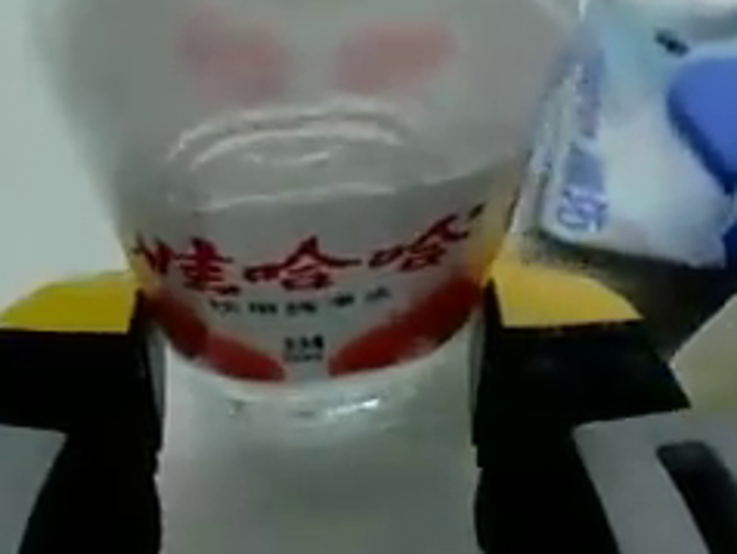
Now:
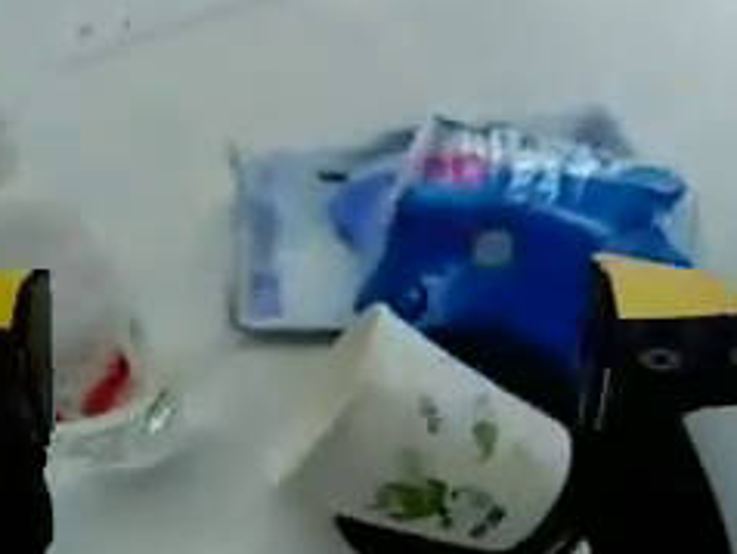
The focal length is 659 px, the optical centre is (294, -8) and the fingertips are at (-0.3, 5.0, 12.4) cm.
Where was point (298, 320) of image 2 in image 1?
[624, 237]
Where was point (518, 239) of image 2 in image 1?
out of view
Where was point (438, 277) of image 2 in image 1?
out of view
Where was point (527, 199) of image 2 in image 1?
out of view
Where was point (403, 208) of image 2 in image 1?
out of view
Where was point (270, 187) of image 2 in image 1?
[600, 38]
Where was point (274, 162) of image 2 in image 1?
[601, 8]
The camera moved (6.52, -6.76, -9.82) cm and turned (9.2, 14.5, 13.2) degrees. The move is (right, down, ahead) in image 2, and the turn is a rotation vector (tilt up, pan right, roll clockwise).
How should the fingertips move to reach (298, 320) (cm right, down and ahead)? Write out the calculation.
Match in image 1: (624, 237)
Lens distortion: too large to triangulate
Depth by eye ≈ 26.3 cm
Right of the camera ≈ 0.2 cm
Down from the camera ≈ 14.3 cm
Offset = (right, down, depth) - fingertips = (0.2, 14.3, 26.3) - (-0.3, 5.0, 12.4) = (0.5, 9.3, 13.9) cm
Between the fingers? no
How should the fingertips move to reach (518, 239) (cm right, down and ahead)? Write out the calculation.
Match in image 1: out of view, so can't triangulate
Depth by eye ≈ 24.5 cm
Right of the camera ≈ 9.1 cm
Down from the camera ≈ 10.1 cm
Offset = (right, down, depth) - fingertips = (9.1, 10.1, 24.5) - (-0.3, 5.0, 12.4) = (9.4, 5.1, 12.1) cm
Between the fingers? no
